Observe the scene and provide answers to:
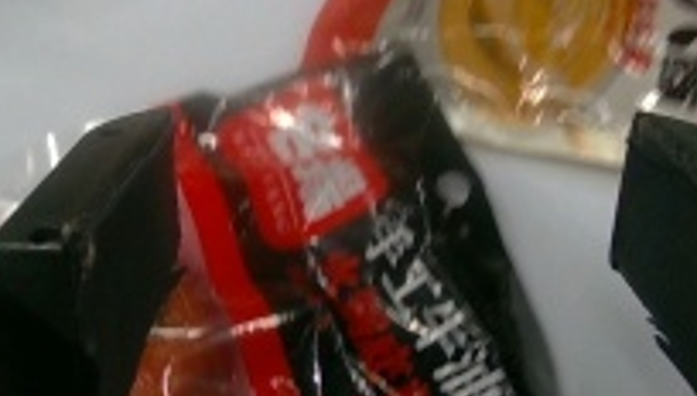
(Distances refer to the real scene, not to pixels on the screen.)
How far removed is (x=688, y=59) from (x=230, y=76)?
0.122m

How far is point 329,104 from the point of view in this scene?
0.599 feet

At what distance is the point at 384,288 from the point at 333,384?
2.2 cm

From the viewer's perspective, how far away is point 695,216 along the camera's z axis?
0.085 metres

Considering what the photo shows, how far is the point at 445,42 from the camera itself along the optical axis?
19.6 centimetres

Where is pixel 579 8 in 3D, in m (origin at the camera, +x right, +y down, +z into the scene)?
(0.061, -0.051, 0.196)

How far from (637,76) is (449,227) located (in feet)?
0.212

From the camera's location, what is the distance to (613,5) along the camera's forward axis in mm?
195

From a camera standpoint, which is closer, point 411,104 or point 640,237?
point 640,237

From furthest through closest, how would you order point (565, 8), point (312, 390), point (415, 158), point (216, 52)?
point (216, 52)
point (565, 8)
point (415, 158)
point (312, 390)

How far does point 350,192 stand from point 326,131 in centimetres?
1.8

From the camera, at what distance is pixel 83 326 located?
7.0cm

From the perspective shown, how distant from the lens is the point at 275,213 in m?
0.168

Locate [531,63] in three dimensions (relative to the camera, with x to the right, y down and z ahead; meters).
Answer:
(0.047, -0.035, 0.190)

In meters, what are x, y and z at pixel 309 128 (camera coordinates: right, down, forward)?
(-0.010, -0.017, 0.180)

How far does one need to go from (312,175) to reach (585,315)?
6.8cm

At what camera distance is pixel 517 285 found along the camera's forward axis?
6.34 inches

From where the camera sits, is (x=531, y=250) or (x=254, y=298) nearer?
(x=254, y=298)

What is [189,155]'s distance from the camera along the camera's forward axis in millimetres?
178

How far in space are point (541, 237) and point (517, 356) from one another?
0.041 metres

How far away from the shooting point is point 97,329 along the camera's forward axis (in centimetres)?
7.2

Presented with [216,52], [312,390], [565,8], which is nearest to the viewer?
[312,390]

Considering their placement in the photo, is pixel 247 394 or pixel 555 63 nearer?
pixel 247 394
